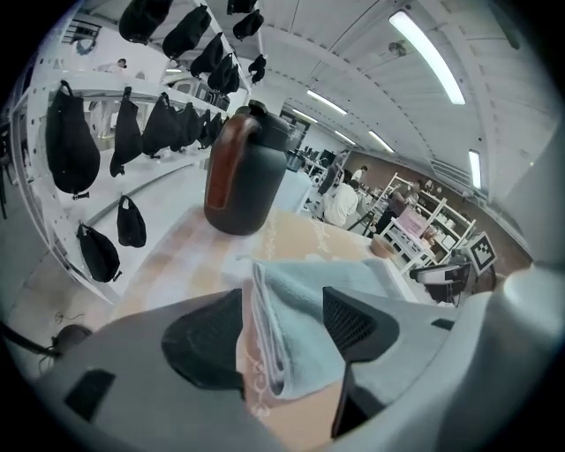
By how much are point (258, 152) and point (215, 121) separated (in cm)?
108.5

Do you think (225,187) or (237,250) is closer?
(225,187)

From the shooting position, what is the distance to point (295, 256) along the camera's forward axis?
0.278 meters

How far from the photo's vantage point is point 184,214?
0.236 m

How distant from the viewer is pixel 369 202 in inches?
177.72

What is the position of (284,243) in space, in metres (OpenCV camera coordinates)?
(0.002, 0.044, 0.300)

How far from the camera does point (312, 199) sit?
3.349m

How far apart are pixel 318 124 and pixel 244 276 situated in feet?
21.331

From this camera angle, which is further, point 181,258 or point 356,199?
point 356,199

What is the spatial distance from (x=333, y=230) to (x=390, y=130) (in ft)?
15.397

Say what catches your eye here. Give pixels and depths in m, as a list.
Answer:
- jug [243, 172]: 0.177 m

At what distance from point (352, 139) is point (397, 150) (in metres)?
1.932

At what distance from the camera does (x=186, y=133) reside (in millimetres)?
528

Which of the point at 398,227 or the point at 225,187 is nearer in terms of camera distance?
the point at 225,187

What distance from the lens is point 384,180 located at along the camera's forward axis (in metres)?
4.227

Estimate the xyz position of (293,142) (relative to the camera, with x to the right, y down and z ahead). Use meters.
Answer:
(0.429, -3.578, 5.328)

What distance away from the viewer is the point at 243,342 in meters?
0.119

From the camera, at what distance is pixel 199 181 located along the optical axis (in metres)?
1.481
